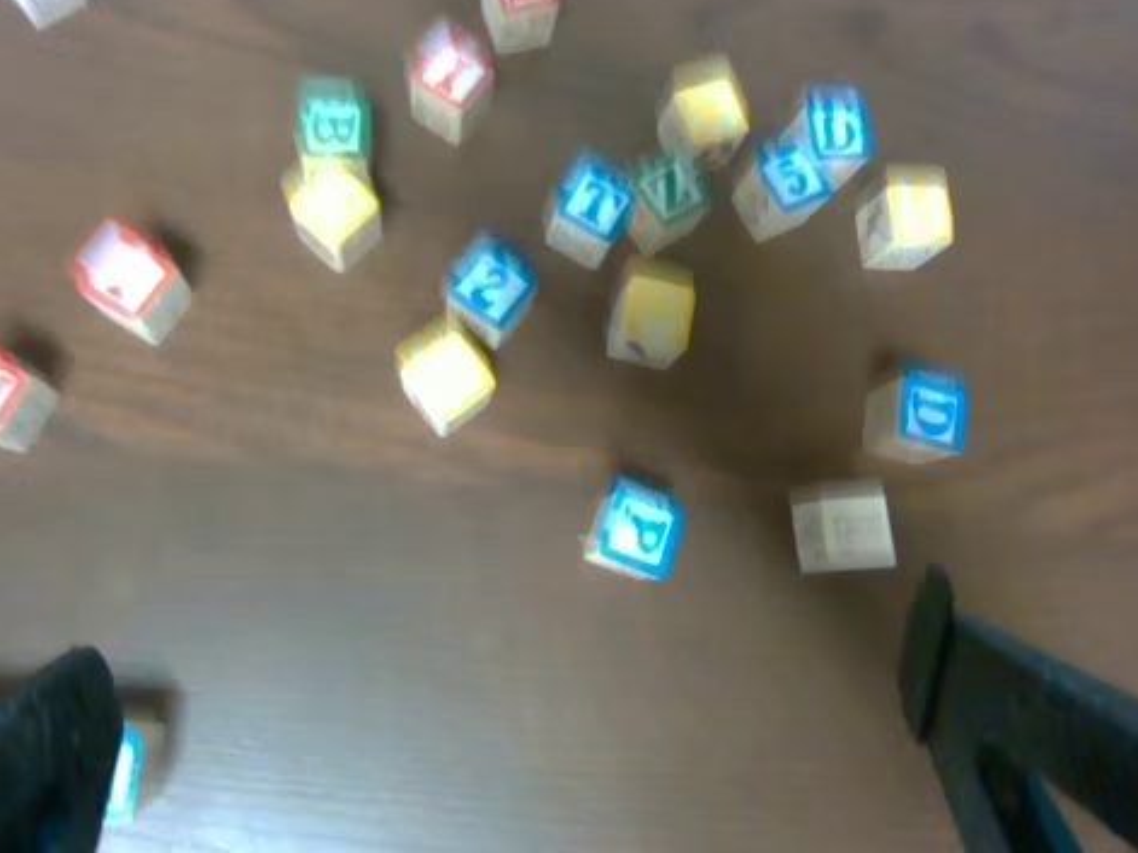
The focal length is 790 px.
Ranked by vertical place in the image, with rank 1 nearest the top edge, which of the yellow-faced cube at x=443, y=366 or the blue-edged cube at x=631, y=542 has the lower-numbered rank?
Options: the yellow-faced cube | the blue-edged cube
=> the yellow-faced cube
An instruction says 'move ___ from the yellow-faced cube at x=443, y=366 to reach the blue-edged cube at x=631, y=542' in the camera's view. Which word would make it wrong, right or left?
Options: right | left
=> left
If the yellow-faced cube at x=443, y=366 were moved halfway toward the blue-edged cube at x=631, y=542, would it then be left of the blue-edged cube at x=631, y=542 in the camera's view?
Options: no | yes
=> yes
